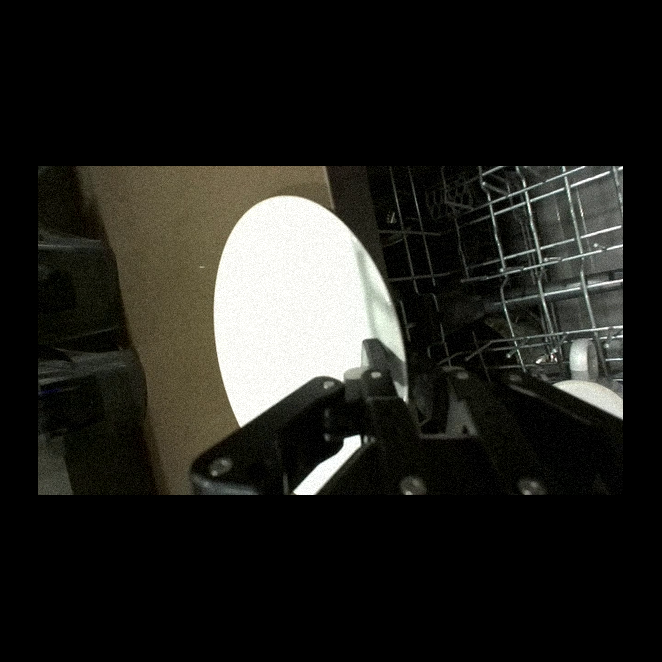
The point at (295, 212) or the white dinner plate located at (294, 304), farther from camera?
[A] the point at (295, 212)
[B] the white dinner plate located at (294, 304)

[B]

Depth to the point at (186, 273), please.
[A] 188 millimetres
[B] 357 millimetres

[B]

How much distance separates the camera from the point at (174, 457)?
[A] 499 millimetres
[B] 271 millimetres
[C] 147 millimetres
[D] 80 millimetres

[A]

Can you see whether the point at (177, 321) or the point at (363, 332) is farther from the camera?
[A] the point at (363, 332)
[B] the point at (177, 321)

[B]

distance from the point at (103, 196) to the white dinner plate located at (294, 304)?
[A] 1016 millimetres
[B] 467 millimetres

[B]

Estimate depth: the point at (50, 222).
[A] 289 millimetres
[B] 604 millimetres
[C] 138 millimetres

[B]

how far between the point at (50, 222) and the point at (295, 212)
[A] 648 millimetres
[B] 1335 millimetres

[A]

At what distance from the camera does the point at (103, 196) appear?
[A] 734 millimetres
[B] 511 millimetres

[B]

